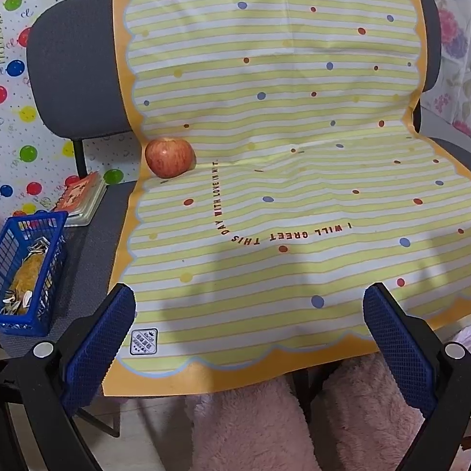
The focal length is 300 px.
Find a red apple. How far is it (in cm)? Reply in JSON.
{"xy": [170, 157], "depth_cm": 46.5}
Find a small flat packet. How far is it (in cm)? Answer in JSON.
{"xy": [83, 193], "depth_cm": 41.8}
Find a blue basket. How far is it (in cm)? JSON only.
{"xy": [20, 271], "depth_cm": 29.6}
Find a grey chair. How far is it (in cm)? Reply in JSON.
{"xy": [71, 70], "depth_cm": 40.4}
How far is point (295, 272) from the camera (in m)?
0.304
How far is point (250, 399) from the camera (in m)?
0.272
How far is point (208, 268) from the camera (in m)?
0.322
